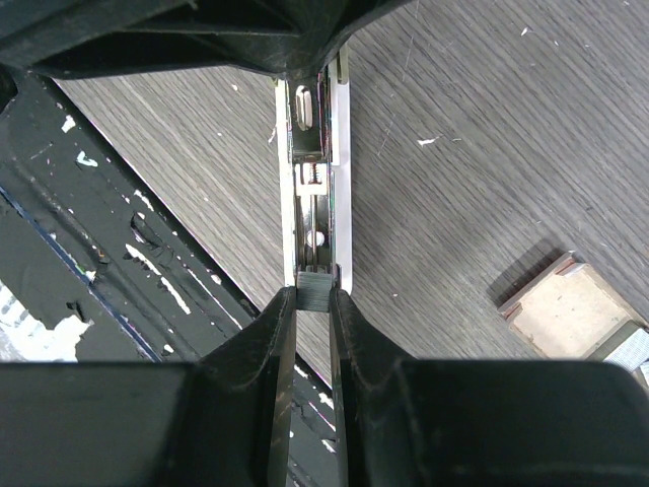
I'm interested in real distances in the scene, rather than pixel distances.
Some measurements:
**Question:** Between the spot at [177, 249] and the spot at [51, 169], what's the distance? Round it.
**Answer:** Approximately 3 inches.

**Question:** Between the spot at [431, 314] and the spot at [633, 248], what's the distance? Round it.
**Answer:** Approximately 3 inches.

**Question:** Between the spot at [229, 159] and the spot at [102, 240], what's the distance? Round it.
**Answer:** Approximately 3 inches.

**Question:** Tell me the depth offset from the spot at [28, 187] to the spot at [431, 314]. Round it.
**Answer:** Depth difference is -1 inch.

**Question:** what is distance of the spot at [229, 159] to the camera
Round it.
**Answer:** Depth: 8 inches.

